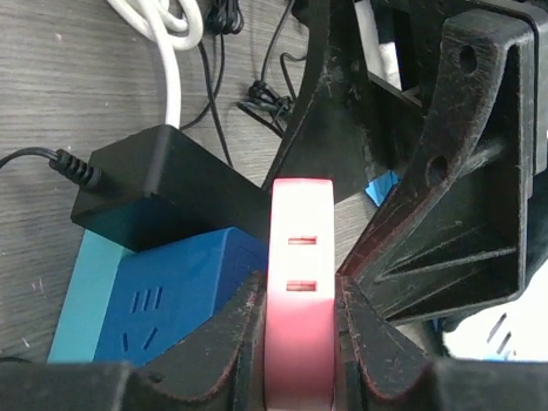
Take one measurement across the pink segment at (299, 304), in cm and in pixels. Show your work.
Physical span ≈ 1.6 cm
Edge pixels: (266, 304), (334, 304)
Span in pixels = 334 − 266 = 68 px
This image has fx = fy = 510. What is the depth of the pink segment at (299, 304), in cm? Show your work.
Distance = focal length × physical span ÷ span in pixels = 510 × 1.6 ÷ 68 = 12.0 cm
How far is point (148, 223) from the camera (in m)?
0.177
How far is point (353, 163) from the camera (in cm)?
24.3
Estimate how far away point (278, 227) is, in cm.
12.8
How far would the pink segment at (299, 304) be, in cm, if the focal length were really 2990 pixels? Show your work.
Distance = focal length × physical span ÷ span in pixels = 2990 × 1.6 ÷ 68 = 70.4 cm
